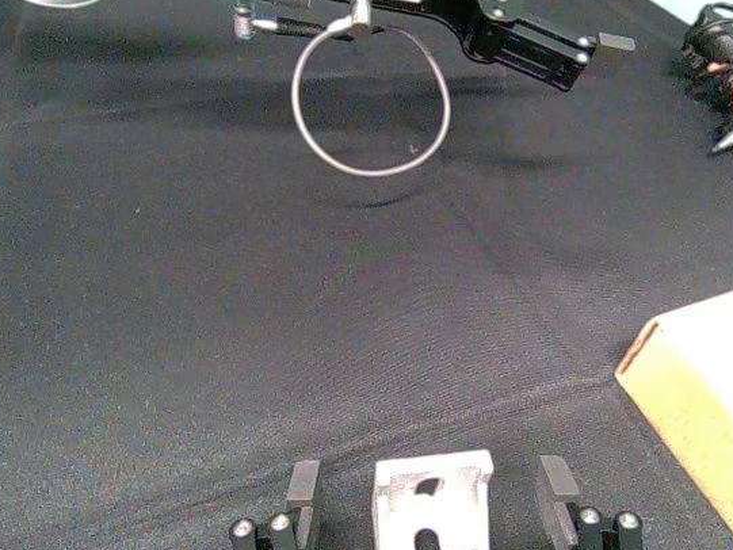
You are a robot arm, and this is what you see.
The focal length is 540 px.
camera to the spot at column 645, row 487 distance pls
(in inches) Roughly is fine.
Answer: It's about 8 inches away.
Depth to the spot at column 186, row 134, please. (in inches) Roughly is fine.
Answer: Estimated at 13 inches.
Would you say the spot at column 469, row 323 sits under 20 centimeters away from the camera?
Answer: no
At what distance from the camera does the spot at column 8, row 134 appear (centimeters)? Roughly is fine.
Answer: Close to 32 centimeters.
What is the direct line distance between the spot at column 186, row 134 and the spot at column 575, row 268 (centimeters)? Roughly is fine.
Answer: Approximately 24 centimeters.
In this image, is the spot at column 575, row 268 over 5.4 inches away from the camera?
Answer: yes
